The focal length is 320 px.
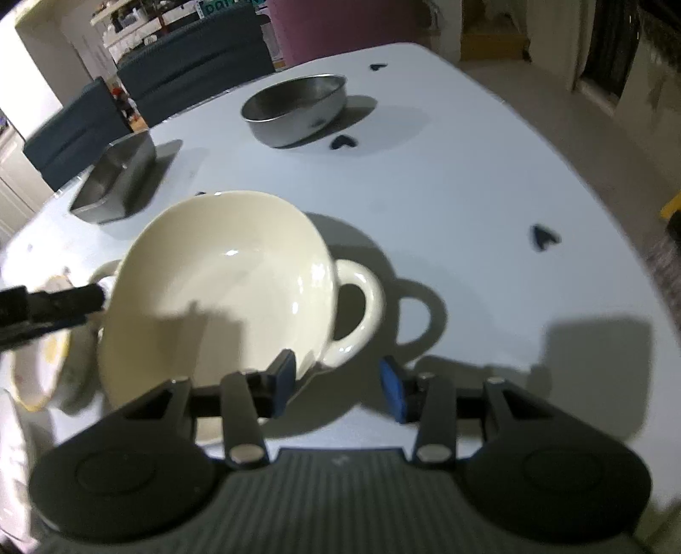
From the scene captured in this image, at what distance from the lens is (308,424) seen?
19.0 centimetres

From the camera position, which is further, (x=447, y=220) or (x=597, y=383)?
(x=447, y=220)

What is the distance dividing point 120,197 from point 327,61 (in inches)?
14.97

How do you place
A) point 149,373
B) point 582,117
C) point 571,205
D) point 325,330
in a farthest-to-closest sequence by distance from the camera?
point 582,117 → point 571,205 → point 149,373 → point 325,330

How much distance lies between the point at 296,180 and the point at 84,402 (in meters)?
0.31

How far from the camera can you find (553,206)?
0.23 m

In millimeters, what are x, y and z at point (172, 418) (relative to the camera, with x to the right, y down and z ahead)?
(-42, 31, 66)

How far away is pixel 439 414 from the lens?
72 millimetres

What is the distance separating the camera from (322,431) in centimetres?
18.7

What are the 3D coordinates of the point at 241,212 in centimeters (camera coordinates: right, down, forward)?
(-6.7, -5.3, 19.9)

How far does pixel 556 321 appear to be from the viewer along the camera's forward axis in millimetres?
191

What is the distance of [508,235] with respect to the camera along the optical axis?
22.9 cm

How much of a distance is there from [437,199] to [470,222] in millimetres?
36

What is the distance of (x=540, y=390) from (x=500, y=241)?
0.12 m

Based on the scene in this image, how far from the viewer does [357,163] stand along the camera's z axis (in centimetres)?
28.9

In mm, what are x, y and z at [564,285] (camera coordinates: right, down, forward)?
(173, -5, 201)

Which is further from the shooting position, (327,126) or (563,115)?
(563,115)

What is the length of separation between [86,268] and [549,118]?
212.1cm

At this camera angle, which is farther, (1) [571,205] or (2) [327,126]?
(2) [327,126]

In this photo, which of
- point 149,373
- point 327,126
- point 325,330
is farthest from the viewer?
point 327,126

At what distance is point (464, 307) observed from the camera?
0.21 metres

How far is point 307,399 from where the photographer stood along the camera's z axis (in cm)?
19.6

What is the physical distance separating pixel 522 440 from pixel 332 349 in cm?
10.2
